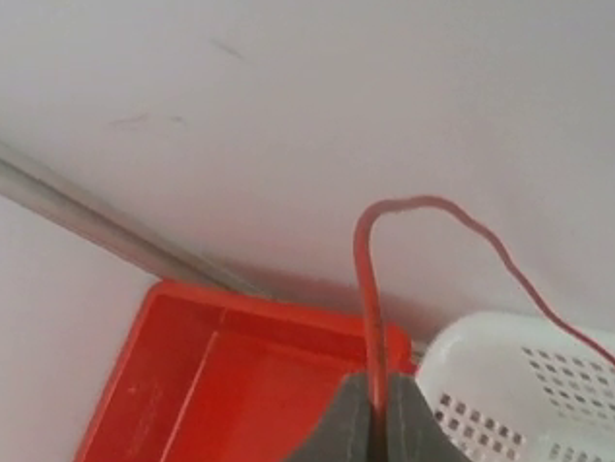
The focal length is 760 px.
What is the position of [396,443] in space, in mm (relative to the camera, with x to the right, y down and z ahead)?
(12, 30, 103)

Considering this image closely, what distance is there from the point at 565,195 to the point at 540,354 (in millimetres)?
175

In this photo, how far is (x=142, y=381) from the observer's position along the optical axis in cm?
66.9

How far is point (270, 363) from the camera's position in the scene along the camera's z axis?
2.137 ft

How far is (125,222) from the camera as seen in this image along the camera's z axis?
630 mm

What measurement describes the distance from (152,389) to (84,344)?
71mm

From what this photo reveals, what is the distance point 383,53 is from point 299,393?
43.3 centimetres

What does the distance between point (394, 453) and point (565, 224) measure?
0.197m

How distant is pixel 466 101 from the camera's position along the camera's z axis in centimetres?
22.9

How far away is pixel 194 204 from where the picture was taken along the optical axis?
1.602 feet

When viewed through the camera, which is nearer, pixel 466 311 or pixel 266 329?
pixel 466 311

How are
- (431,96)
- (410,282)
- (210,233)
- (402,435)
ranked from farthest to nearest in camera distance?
(210,233) → (410,282) → (431,96) → (402,435)

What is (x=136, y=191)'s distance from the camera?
20.51 inches

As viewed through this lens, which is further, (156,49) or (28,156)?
(28,156)

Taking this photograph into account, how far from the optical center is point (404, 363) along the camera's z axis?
1.571ft

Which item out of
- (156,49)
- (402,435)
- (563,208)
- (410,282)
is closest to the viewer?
(402,435)

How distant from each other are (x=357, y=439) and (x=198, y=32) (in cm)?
18.8

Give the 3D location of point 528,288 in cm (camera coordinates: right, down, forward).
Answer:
(10.9, 2.8, 36.3)

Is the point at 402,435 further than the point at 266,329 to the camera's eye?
No

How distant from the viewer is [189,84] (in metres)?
0.309

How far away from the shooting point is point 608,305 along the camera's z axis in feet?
1.092

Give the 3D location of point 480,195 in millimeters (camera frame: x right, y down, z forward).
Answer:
(65, -13, 285)

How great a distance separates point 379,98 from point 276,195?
0.154 m
